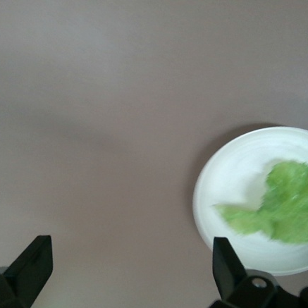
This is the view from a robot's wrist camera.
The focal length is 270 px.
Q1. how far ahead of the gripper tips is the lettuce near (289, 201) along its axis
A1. approximately 23.3 centimeters

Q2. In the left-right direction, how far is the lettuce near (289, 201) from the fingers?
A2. right 21.6 centimeters

